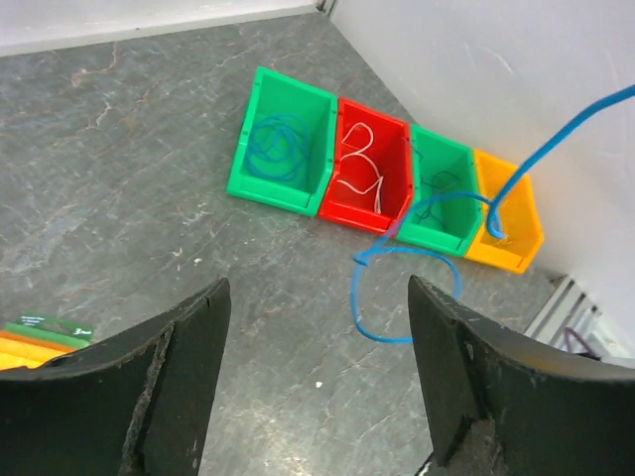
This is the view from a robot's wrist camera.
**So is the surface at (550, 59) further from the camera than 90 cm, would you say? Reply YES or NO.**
NO

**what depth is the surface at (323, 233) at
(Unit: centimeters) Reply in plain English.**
About 54.8 cm.

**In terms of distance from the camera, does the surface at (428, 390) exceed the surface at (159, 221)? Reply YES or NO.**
NO

